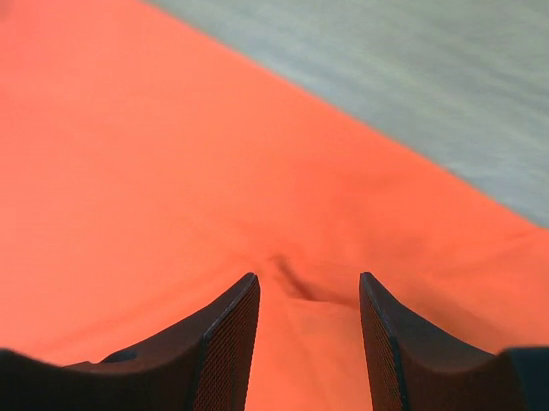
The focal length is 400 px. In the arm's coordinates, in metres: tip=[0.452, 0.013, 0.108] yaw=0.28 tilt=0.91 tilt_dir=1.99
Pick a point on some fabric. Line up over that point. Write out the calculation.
Fabric: pixel (167, 170)
Spot straight below the gripper: (338, 267)
Error right in the image ≈ -0.109 m
Error up in the image ≈ 0.062 m
Image right, in the arm's axes = (cos(yaw), sin(yaw)) = (cos(0.28), sin(0.28)) = (0.961, 0.276)
Image up, in the arm's axes = (-sin(yaw), cos(yaw)) = (-0.276, 0.961)
Move = error right * image right + error up * image up = -0.109 * (0.961, 0.276) + 0.062 * (-0.276, 0.961) = (-0.122, 0.029) m
New position = tip + move = (0.452, 0.013) + (-0.122, 0.029) = (0.330, 0.042) m
Distance to move = sqrt((-0.122)^2 + 0.029^2) = 0.125 m
Lined up before moving (within 0.02 m)? 0.125 >= 0.02, so no
